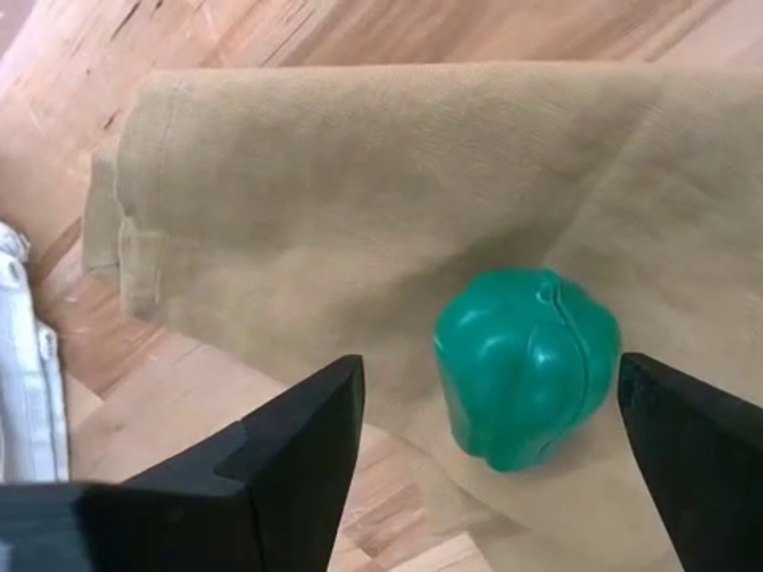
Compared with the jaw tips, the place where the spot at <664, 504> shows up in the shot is lower.
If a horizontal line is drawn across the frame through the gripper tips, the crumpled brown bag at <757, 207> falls above it.
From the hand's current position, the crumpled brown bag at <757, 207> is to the right.
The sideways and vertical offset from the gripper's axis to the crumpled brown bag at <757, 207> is 67 millimeters right and 29 millimeters up.
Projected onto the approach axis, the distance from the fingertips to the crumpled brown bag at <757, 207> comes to 32 millimeters.
